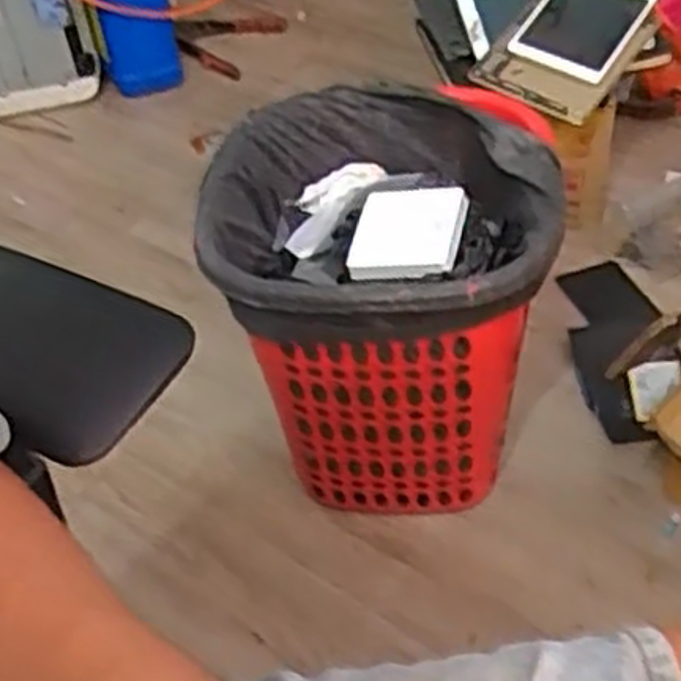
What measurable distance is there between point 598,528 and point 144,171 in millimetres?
950

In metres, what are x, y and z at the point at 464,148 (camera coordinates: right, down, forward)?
(0.125, -0.193, 1.063)

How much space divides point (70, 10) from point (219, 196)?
36.80 inches

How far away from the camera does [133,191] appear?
65.86 inches

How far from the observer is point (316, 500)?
3.859 ft

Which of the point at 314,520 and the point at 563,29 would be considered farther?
the point at 563,29

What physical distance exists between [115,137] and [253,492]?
803 millimetres

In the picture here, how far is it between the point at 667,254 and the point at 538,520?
0.481m

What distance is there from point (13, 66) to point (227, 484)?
3.218 feet

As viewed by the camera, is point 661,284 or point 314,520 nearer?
point 314,520

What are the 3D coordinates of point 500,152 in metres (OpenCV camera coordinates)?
(0.155, -0.181, 1.014)

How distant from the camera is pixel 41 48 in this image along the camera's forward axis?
5.933 feet

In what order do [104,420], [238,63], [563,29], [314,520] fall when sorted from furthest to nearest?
1. [238,63]
2. [563,29]
3. [314,520]
4. [104,420]

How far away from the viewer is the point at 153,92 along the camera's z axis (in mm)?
1821

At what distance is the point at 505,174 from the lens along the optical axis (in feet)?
3.293

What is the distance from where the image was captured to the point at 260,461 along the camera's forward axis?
1.260m

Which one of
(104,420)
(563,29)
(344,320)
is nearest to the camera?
(104,420)

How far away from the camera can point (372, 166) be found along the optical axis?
112.3cm

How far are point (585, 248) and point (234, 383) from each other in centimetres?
51.4

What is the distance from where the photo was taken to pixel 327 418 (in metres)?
1.025

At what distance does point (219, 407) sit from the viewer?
50.91 inches

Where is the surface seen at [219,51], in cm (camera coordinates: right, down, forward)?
(-22.8, -54.6, 200.5)

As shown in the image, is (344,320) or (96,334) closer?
(96,334)
